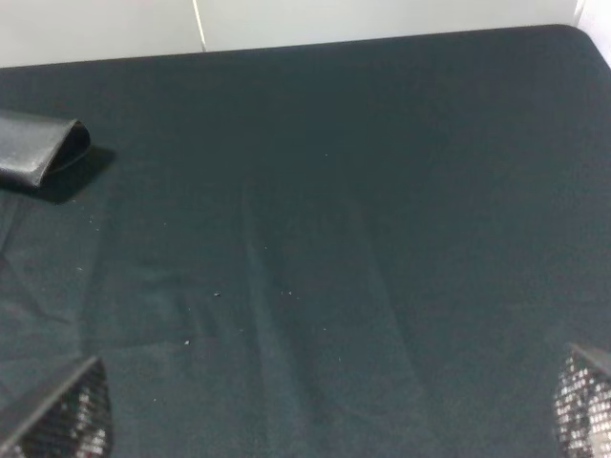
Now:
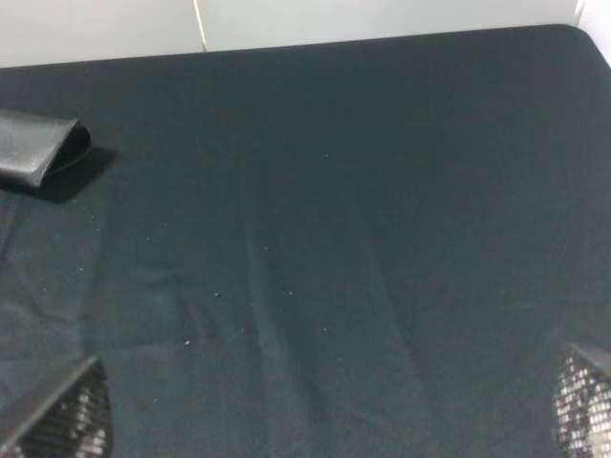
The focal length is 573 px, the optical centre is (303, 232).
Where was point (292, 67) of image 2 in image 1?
[292, 67]
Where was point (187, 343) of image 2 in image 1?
[187, 342]
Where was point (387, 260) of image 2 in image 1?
[386, 260]
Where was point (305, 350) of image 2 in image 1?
[304, 350]
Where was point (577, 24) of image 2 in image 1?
[576, 24]
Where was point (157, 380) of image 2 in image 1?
[156, 380]
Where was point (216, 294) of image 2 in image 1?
[215, 294]
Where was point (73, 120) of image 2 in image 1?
[73, 120]
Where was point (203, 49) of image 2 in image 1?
[203, 49]
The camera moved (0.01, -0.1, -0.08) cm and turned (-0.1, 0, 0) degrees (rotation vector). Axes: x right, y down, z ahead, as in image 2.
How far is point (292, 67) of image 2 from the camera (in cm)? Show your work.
In image 1: (292, 67)
Lens distortion: small
Corrected for the turn = (292, 67) rotated by (0.1, 0, 0) degrees = (292, 66)
Shift in y = 66 − 67 = -1 px, too small to triangulate
Depth by eye ≈ 65.4 cm
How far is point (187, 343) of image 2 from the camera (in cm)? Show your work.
In image 1: (187, 342)
Lens distortion: small
Corrected for the turn = (187, 342) rotated by (0.1, 0, 0) degrees = (187, 341)
Shift in y = 341 − 343 = -2 px, too small to triangulate
Depth by eye ≈ 41.2 cm
